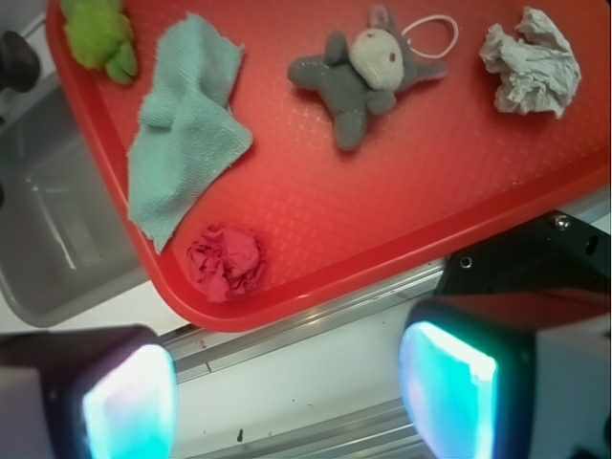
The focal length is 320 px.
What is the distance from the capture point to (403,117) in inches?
7.46

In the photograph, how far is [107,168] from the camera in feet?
0.687

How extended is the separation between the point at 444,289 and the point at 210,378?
0.599 ft

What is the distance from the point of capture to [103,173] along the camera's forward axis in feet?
0.693

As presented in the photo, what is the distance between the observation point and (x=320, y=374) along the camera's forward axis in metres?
0.227

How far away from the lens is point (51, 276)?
0.255 meters

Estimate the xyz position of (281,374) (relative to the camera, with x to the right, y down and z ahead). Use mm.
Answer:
(-7, 104, 232)

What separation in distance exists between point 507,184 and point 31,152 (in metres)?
0.352

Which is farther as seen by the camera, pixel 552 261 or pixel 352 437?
pixel 352 437

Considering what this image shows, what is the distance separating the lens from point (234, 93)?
0.203 metres

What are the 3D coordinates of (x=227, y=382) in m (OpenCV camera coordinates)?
(-0.049, 0.115, 0.240)

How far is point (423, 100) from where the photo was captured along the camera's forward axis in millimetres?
186

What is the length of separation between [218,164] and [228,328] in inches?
4.24

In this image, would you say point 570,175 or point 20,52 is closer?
point 570,175

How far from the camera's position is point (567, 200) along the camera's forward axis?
17.2cm

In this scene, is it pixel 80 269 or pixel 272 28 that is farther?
pixel 80 269

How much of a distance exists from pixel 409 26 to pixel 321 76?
68 mm

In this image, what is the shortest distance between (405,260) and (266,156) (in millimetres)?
110

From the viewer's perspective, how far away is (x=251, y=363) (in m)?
0.234

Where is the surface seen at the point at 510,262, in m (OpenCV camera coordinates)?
(0.134, 0.017, 0.185)

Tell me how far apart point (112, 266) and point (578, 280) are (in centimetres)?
32.3
